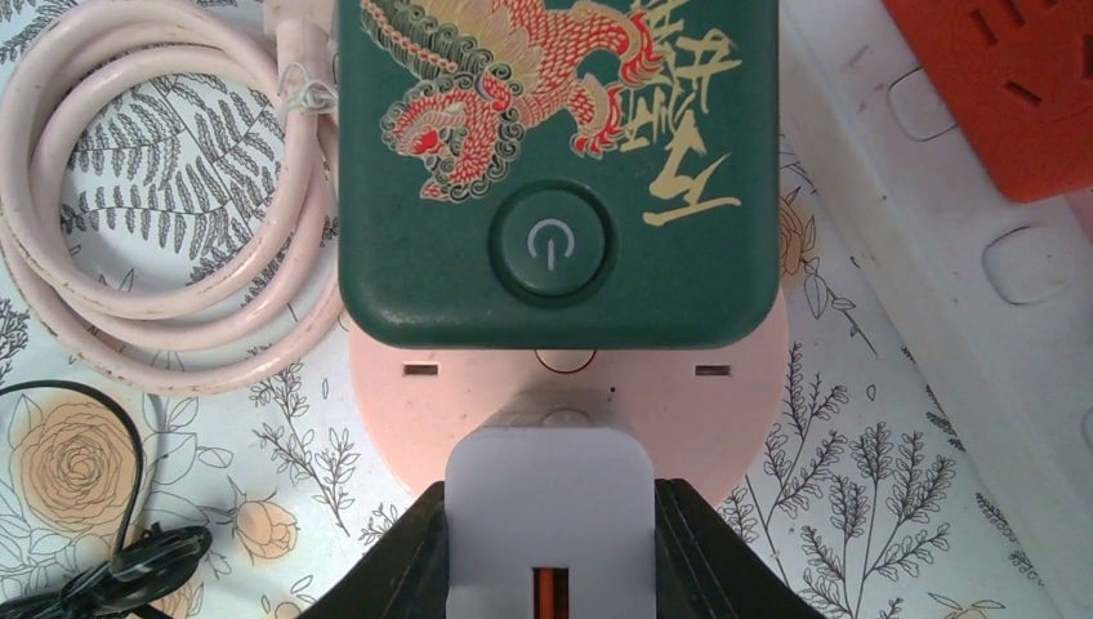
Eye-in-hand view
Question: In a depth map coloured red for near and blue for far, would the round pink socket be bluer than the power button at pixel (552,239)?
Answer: Yes.

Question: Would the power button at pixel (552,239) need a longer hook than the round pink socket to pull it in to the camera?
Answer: No.

